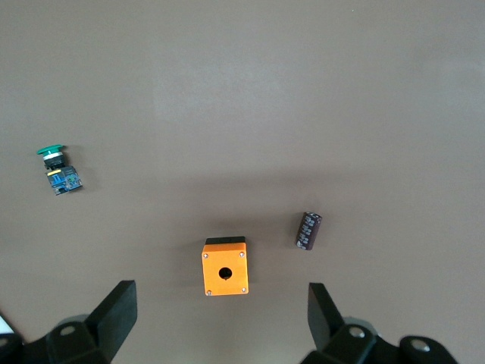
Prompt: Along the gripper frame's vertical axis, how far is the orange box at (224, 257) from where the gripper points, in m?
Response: down 0.096

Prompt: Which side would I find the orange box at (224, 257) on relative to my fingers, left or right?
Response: left

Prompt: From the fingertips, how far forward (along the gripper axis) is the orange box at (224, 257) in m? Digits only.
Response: 0.302

